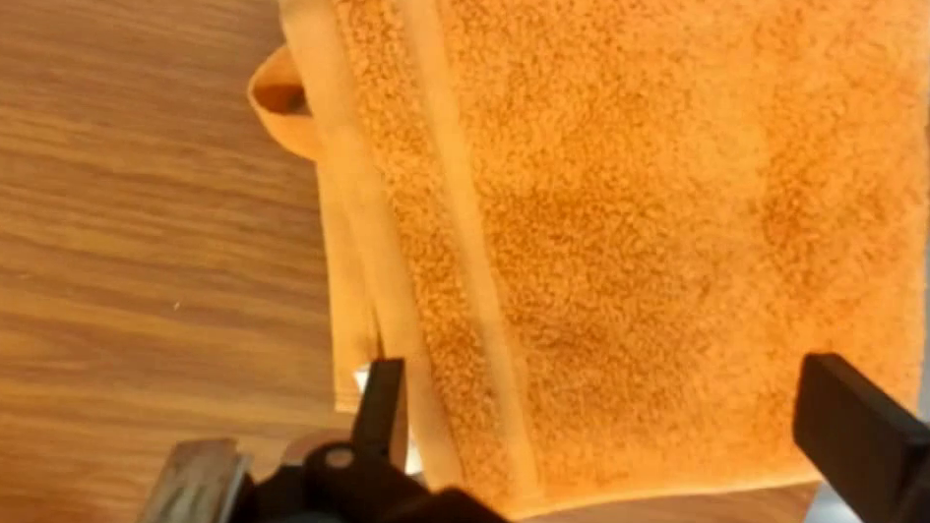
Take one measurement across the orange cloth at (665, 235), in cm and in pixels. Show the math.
True span ~ 15.8 cm
Opposite edges: (325, 235), (926, 235)
Apparent span = 926 - 325 = 601 px
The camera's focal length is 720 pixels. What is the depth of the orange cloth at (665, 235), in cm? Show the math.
Distance = focal length * true span / apparent span = 720 * 15.8 / 601 = 18.9 cm
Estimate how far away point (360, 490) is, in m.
0.11
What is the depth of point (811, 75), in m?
0.18
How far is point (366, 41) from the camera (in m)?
0.17
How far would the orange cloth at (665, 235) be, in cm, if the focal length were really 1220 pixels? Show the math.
Distance = focal length * true span / apparent span = 1220 * 15.8 / 601 = 32.1 cm
